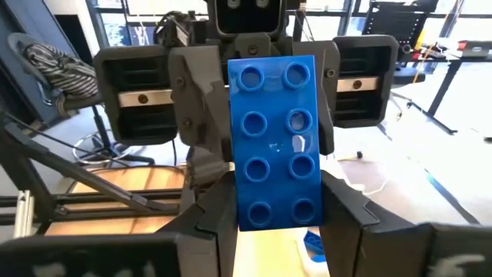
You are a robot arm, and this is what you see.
the blue studded rectangular plastic brick at pixel (272, 81) longest dimension: 6 cm
the blue studded rectangular plastic brick at pixel (272, 81) grip opening: 3 cm
